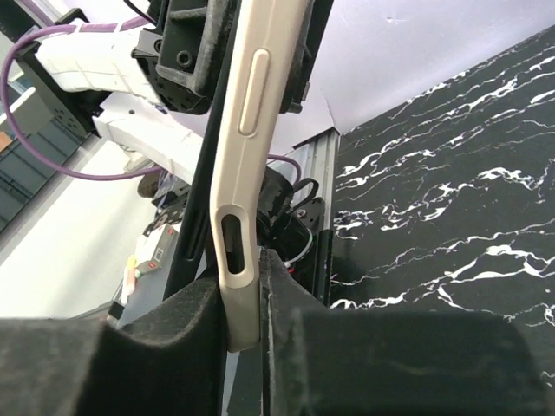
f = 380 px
**So how far away from us is the point at (463, 88) in this picture? No need to be exact. Use a full sentence.**
The depth at the point at (463, 88) is 56 cm.

**Estimate the distance between the camera and the point at (385, 174). No need to be exact. Use a full sentence.**
Looking through the camera, the point at (385, 174) is about 54 cm away.

**Are the camera and the point at (379, 262) more than 20 cm apart?**
yep

**Check whether the distance from the camera to the point at (516, 65) exceeds 30 cm.**
yep

**From this vantage point, how far off is the point at (255, 368)? No need to be exact. Use a full sentence.**
From the viewpoint of this photo, the point at (255, 368) is 44 cm away.

**The point at (488, 75) is how far from the point at (385, 174)? No need to be exact. Use a full sentence.**
As the crow flies, the point at (385, 174) to the point at (488, 75) is 21 cm.

**How far does the point at (488, 75) lie from the point of view of this shot? No need to be exact. Use a full sentence.**
The estimated depth of the point at (488, 75) from the camera is 55 cm.

